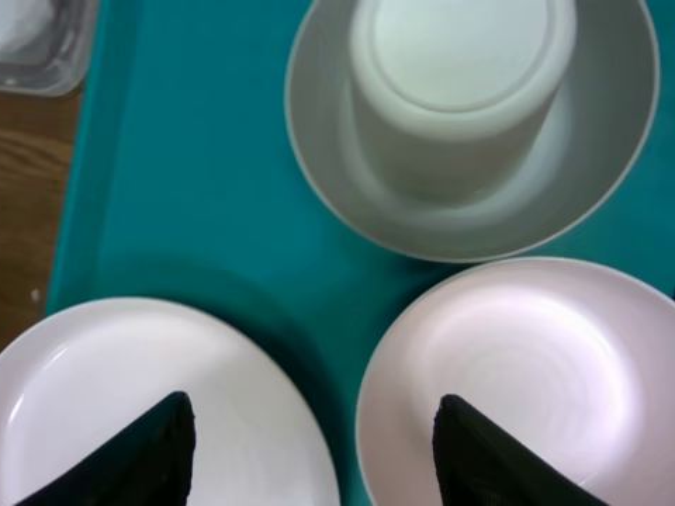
Operator: Tell me if the point at (11, 384) is farther away than the white cup at (464, 85).
Robot: yes
Operator: Can you tell how far the point at (207, 392) is from the camera? Reply in plain English.
Robot: Looks like 8in.
Operator: If I'm looking through this camera, how far away is the point at (20, 288)? Reply in plain English.
Robot: The depth is 10in.
Operator: What distance is the point at (348, 193) from the camera at? Reply in plain English.
Robot: Somewhere near 7in.
Operator: Please report the distance between the lens and the point at (467, 30). Reply in plain English.
Robot: Depth: 5in.
Operator: What is the distance between the camera and the point at (272, 48)? Reply in plain English.
Robot: It's about 9in away.
